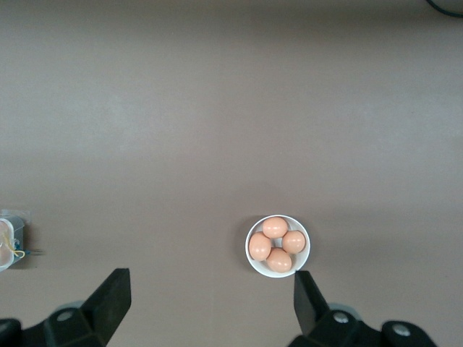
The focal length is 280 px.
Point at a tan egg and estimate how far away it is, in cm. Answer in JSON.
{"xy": [278, 262], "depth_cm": 50.6}
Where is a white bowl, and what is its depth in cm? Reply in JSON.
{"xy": [299, 258], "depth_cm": 52.5}
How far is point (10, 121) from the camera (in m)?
0.549
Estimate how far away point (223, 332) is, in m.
0.576
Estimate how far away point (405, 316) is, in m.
0.567
